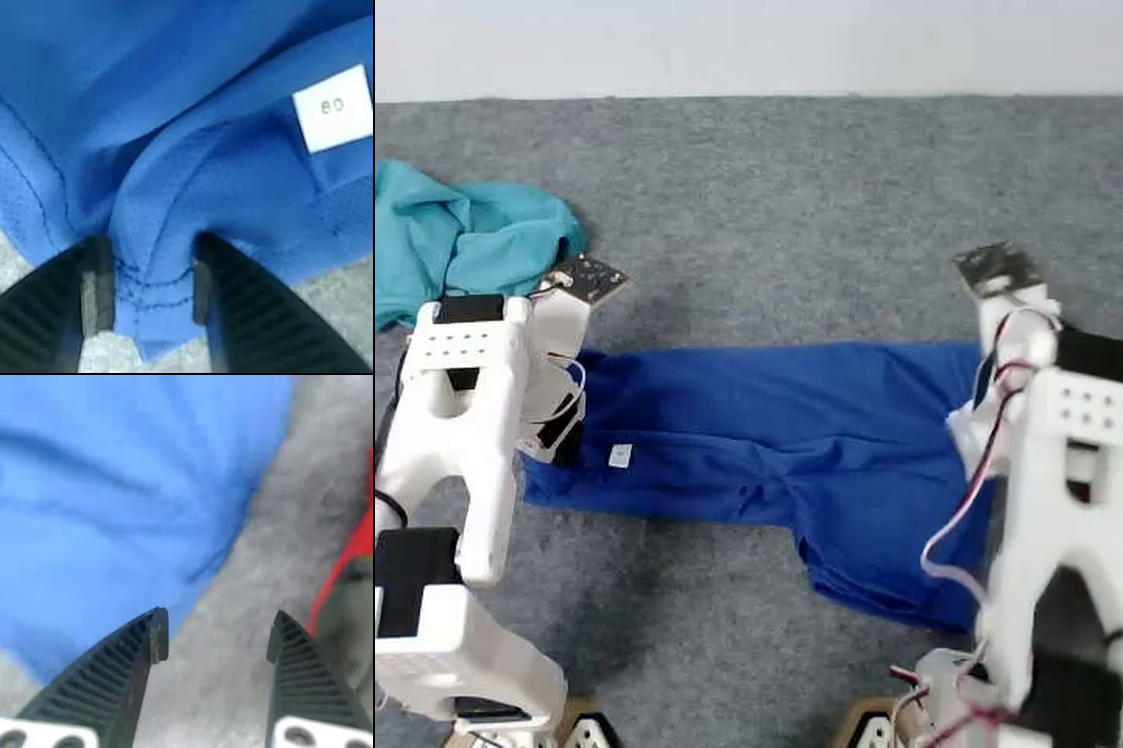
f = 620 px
Question: which is deeper the spot at (165, 357) or the white tag at (332, 109)
A: the spot at (165, 357)
B: the white tag at (332, 109)
Answer: A: the spot at (165, 357)

Question: For this photo, is the spot at (183, 242) or the spot at (261, 347) closer to the camera?
A: the spot at (183, 242)
B: the spot at (261, 347)
Answer: B: the spot at (261, 347)

Question: What distance is the spot at (277, 155) from the camera at?
A: 650 mm
B: 133 mm
C: 226 mm
D: 383 mm
Answer: B: 133 mm

Question: How far does the camera sit from the spot at (113, 76)?
A: 76 mm
B: 47 mm
C: 122 mm
D: 29 mm
Answer: C: 122 mm

Question: How far does the camera sit from the spot at (369, 294)?
A: 81 mm
B: 165 mm
C: 40 mm
D: 19 mm
Answer: B: 165 mm

Question: What is the distance between the camera and the spot at (120, 271)?
A: 73 mm
B: 237 mm
C: 132 mm
D: 427 mm
Answer: C: 132 mm

